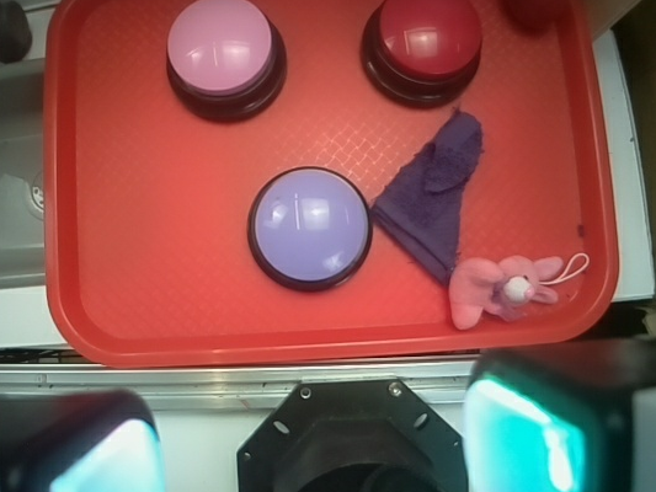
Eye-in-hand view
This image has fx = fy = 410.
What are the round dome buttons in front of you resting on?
A red plastic tray
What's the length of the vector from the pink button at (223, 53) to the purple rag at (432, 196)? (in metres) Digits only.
0.173
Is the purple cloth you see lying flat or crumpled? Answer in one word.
Crumpled
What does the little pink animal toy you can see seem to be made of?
Soft plush fabric
